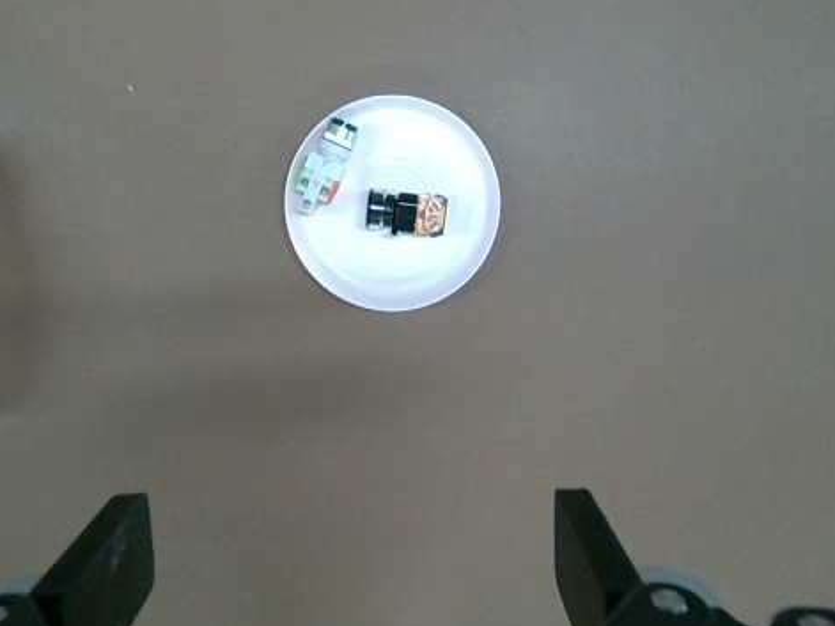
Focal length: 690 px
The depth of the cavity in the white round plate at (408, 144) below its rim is 0.5 in.
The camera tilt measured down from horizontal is 81 deg.
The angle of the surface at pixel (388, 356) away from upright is 90 deg.
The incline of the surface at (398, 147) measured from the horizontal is 2 deg.
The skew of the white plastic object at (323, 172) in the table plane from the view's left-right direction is 61 deg.
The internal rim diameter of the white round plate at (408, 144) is 6.9 in.
